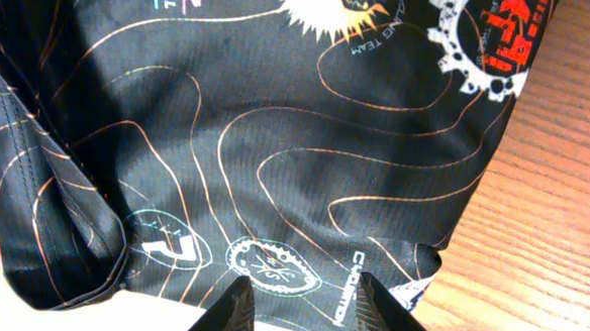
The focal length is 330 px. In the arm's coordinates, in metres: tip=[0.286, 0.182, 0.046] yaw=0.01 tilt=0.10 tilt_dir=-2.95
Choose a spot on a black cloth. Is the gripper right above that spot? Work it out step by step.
Black cloth: pixel (232, 137)
Spot straight below the gripper: (313, 224)
Offset right in the picture ≈ -0.032 m
Offset up in the picture ≈ 0.032 m
Picture right, in the arm's axes = (cos(yaw), sin(yaw)) = (cos(0.01), sin(0.01)) = (1.000, 0.010)
Picture up, in the arm's axes = (-sin(yaw), cos(yaw)) = (-0.010, 1.000)
Move = offset right · picture right + offset up · picture up = -0.032 · (1.000, 0.010) + 0.032 · (-0.010, 1.000) = (-0.032, 0.032) m
New position = tip + move = (0.286, 0.182) + (-0.032, 0.032) = (0.254, 0.214) m
Length of the move = √((-0.032)² + 0.032²) = 0.045 m
Lined up (within 0.02 m)? 0.045 ≥ 0.02, so no
